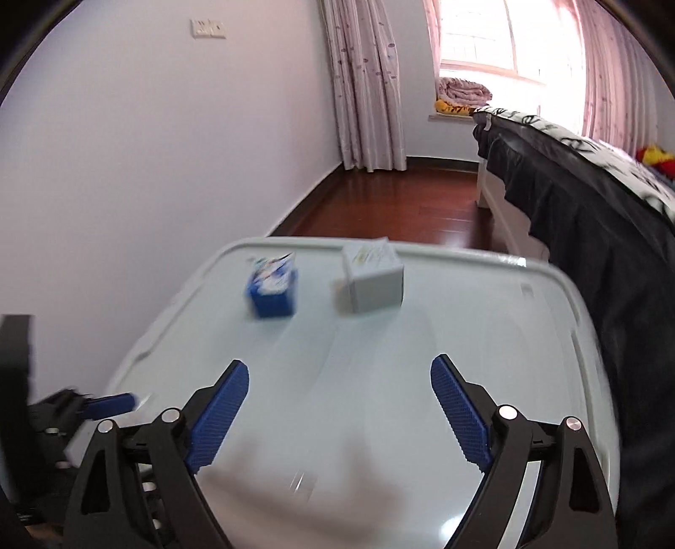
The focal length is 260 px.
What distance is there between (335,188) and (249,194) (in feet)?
2.94

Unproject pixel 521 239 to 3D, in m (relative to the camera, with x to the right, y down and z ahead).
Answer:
(0.564, -0.166, 0.656)

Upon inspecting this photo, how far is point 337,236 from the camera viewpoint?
3.938ft

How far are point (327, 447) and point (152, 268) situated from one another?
0.63 m

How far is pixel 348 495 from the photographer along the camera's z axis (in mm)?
166

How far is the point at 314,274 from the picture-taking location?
38.8 centimetres

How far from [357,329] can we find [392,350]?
0.166 feet

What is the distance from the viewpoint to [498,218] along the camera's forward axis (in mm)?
882

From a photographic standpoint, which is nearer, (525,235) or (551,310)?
(551,310)

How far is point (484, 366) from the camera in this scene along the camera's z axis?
0.781ft

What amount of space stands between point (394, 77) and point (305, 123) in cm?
75.9

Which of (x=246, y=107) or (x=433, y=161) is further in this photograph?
(x=433, y=161)

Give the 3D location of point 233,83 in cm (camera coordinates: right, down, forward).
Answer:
(-38.6, -75.3, 64.8)

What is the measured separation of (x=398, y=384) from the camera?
0.796 feet

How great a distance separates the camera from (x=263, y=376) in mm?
268

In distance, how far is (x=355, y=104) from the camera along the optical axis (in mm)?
1522

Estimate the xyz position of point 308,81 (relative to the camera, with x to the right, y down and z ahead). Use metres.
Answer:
(-0.186, -1.215, 1.122)

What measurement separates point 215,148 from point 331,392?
82.2 cm

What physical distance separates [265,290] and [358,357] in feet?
0.44

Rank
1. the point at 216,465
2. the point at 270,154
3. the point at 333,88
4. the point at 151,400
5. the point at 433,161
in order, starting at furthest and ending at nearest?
the point at 433,161, the point at 333,88, the point at 270,154, the point at 151,400, the point at 216,465

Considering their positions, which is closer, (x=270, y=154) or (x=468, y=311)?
(x=468, y=311)

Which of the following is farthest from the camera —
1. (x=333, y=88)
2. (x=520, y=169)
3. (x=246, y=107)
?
(x=333, y=88)

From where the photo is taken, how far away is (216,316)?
0.35 meters
